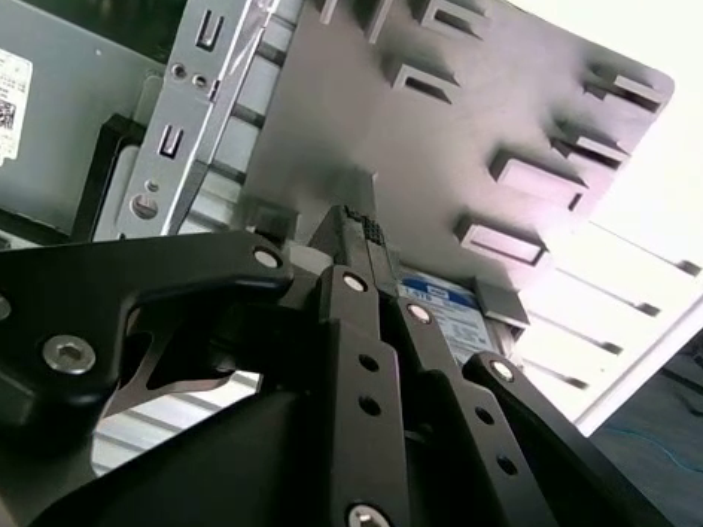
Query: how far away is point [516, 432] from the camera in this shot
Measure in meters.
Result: Depth: 0.111 meters.
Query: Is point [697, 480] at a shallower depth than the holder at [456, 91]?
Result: no
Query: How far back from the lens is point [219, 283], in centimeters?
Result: The depth is 10.2 centimeters.
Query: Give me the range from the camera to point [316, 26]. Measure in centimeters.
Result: 33.0 centimeters or so.
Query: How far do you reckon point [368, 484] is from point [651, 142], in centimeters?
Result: That's roughly 37.0 centimeters.
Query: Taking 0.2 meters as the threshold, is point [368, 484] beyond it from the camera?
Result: no
